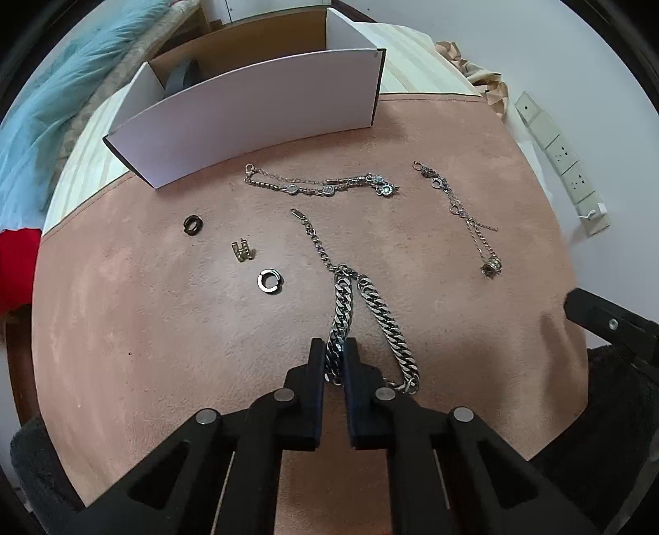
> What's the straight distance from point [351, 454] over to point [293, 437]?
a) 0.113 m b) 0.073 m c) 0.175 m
b) 0.073 m
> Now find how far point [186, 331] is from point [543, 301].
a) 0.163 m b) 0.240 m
b) 0.240 m
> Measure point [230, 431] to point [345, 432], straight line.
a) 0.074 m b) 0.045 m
a) 0.074 m
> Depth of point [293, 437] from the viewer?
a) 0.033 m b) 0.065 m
b) 0.065 m
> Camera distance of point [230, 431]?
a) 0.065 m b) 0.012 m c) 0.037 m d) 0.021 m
a) 0.065 m
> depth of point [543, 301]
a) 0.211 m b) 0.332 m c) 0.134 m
c) 0.134 m
